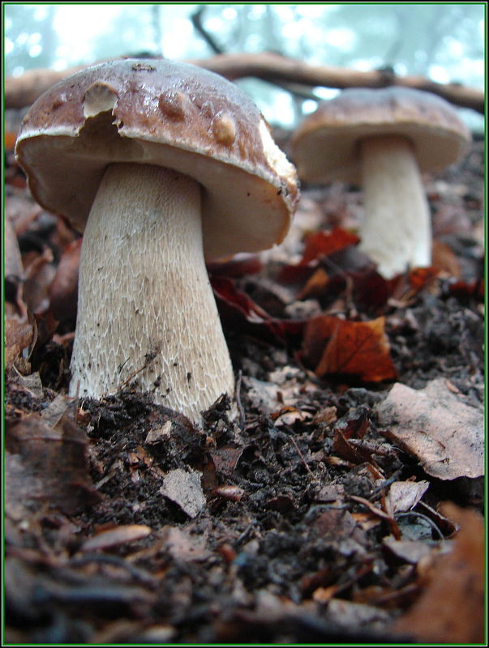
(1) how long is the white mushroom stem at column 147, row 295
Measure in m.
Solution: I'd say 0.092 m.
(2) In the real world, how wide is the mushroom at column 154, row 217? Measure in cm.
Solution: Best guess: 9.5 cm.
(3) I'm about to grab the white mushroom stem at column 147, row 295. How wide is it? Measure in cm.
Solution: I'd estimate 5.1 cm.
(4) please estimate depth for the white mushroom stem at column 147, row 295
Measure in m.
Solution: 0.213 m or so.
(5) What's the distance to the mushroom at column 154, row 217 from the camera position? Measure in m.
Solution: Roughly 0.218 m.
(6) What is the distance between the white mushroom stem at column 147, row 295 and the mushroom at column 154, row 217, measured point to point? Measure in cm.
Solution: About 3.1 cm apart.
